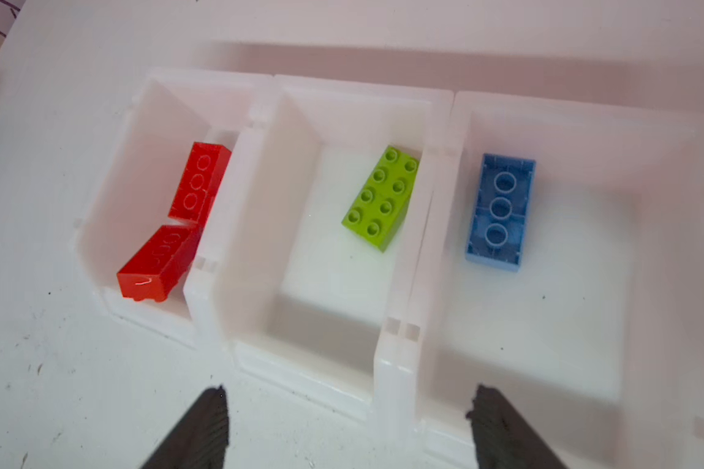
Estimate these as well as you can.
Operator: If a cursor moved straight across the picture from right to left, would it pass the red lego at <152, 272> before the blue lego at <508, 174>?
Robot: no
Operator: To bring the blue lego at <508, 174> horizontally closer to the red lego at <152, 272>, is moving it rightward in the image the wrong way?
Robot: yes
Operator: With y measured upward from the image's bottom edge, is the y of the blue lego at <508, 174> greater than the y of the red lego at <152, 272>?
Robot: yes
